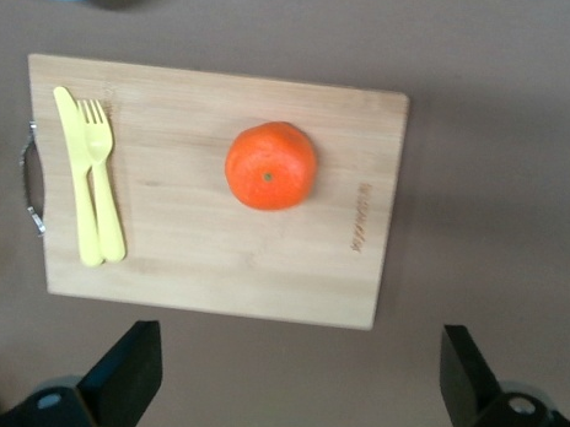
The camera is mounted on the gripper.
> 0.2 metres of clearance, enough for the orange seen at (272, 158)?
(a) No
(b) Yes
(b) Yes
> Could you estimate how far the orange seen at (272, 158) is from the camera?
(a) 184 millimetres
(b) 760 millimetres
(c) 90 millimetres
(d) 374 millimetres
(d) 374 millimetres
